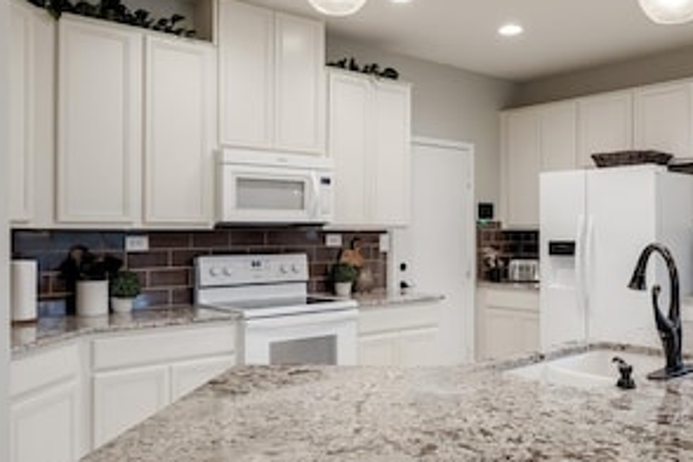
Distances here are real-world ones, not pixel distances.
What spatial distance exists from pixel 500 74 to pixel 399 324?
2.56 m

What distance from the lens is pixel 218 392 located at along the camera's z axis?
173 centimetres

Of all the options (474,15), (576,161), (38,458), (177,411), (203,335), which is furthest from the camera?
(576,161)

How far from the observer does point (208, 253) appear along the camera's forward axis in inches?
165

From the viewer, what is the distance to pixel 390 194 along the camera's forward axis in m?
4.67

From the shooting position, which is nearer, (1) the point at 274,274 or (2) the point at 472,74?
(1) the point at 274,274

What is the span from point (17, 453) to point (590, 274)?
11.3 ft

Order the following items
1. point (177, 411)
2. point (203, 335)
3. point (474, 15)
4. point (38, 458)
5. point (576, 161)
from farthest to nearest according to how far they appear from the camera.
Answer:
point (576, 161) > point (474, 15) > point (203, 335) > point (38, 458) > point (177, 411)

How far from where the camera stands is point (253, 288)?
432cm

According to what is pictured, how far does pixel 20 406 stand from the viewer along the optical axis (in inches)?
107

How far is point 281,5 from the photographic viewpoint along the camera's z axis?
4.08 metres

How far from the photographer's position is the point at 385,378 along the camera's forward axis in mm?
1835

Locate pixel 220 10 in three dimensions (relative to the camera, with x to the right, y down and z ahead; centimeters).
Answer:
(-67, -122, 390)

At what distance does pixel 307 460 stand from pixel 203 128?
9.48ft

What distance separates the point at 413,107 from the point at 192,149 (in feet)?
6.62

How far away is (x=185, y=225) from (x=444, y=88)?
8.45 ft

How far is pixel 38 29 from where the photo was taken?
3288 millimetres

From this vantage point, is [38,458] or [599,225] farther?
[599,225]

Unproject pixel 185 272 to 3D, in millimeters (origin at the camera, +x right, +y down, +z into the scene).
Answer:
(-920, 246, 4108)

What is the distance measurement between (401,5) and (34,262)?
245 cm

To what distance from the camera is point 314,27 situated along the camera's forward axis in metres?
4.26

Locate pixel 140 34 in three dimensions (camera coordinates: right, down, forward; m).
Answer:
(-1.02, -0.99, 3.61)

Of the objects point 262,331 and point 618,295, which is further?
point 618,295
